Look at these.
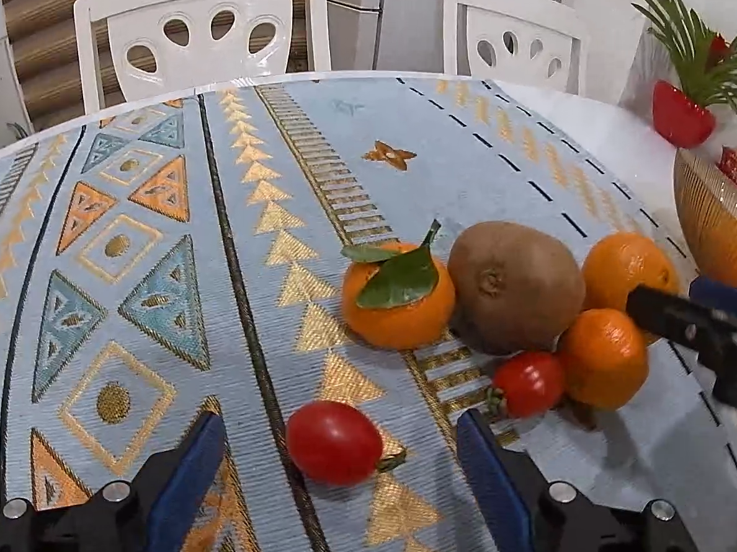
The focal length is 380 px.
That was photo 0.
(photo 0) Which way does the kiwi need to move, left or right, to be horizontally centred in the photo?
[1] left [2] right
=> [1]
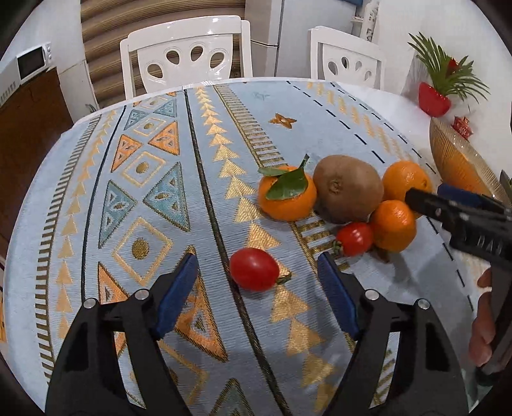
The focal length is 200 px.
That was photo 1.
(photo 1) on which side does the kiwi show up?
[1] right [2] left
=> [1]
